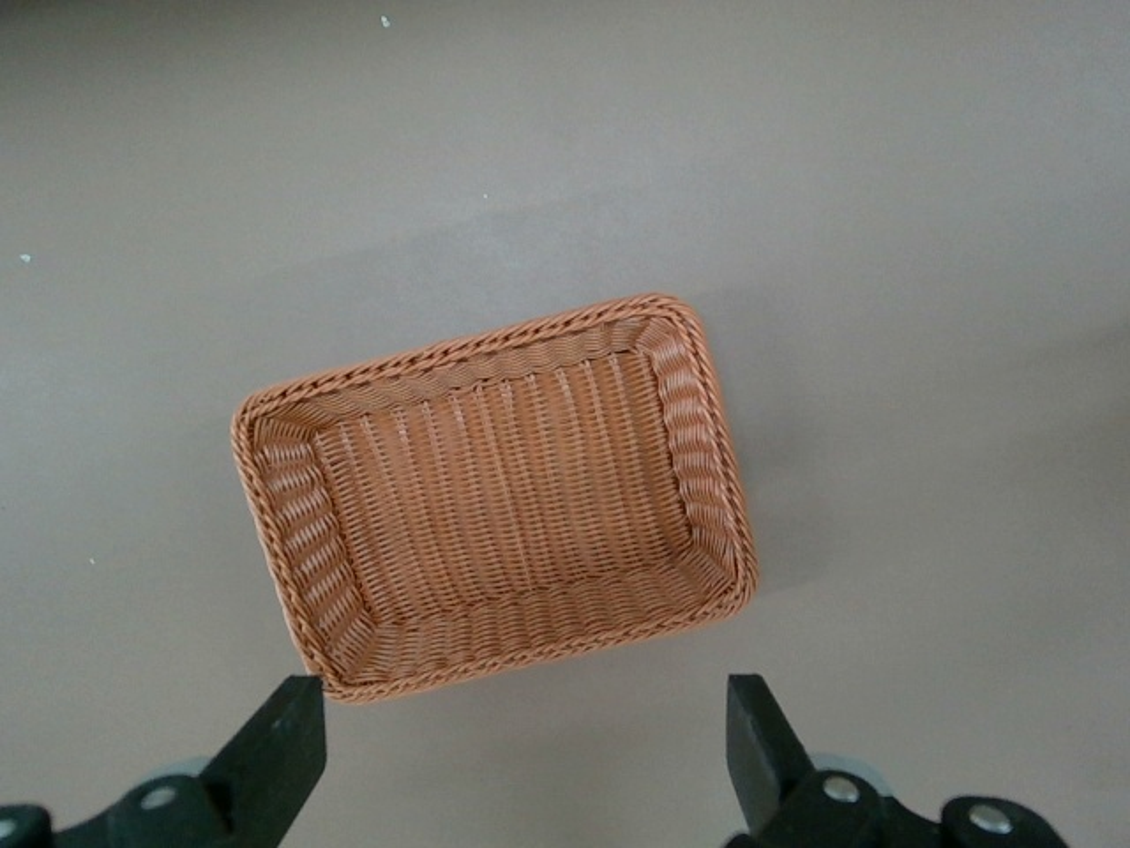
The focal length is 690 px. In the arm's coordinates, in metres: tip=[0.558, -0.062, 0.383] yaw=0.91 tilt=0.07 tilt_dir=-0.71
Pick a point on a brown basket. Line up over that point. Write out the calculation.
Brown basket: at (516, 495)
Where the gripper would land: (559, 436)
Offset right in the picture ≈ -0.035 m
Offset up in the picture ≈ -0.046 m
Picture right, in the arm's axes = (cos(yaw), sin(yaw)) = (cos(0.91), sin(0.91)) = (0.614, 0.790)
Picture up, in the arm's axes = (-sin(yaw), cos(yaw)) = (-0.790, 0.614)
Move = offset right × picture right + offset up × picture up = -0.035 × (0.614, 0.790) + (-0.046) × (-0.790, 0.614) = (0.015, -0.056) m
New position = tip + move = (0.558, -0.062) + (0.015, -0.056) = (0.573, -0.118) m
Length of the move = √(0.015² + (-0.056)²) = 0.058 m
Lined up before moving (within 0.02 m)? 0.058 ≥ 0.02, so no
